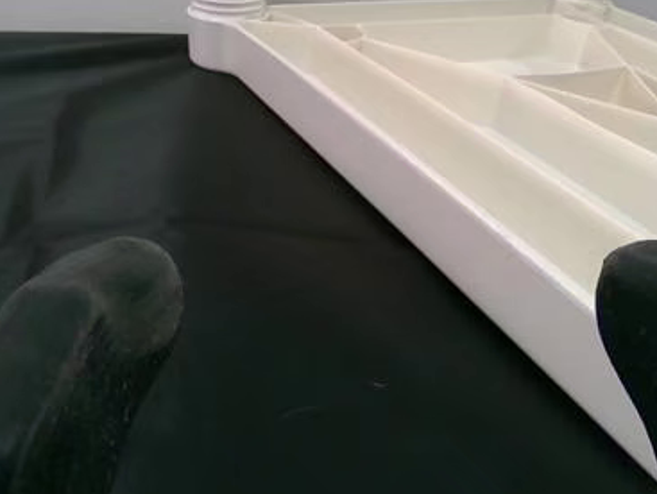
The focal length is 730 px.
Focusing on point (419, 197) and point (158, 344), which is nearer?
point (158, 344)

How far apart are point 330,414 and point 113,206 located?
0.547 ft

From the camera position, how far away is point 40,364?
0.225 feet

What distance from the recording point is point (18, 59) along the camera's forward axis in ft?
1.646

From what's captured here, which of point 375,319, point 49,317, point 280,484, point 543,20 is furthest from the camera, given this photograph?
point 543,20

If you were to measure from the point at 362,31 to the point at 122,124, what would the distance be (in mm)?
185

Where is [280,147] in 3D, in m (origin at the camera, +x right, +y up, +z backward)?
(-0.029, 0.059, -0.435)

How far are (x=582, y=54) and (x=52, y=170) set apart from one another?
0.417 m

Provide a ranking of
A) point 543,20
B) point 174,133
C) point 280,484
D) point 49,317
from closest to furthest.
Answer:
point 49,317, point 280,484, point 174,133, point 543,20

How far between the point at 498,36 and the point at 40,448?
1.870 feet

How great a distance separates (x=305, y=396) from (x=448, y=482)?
59 millimetres

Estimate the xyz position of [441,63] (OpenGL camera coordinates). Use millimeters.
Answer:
(73, 119, -469)

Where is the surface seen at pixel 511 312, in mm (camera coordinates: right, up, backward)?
(68, -24, -277)

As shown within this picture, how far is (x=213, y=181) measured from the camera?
0.392 m

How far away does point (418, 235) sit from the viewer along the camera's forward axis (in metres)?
0.328

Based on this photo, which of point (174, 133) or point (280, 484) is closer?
point (280, 484)

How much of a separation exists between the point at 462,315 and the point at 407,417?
0.212 feet

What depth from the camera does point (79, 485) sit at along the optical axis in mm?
72

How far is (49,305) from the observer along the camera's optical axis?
77 mm

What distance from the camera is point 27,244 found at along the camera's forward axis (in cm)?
32.9

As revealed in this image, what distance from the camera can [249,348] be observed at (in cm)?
28.6

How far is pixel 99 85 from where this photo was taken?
490 mm

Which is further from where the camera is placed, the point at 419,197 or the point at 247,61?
the point at 247,61
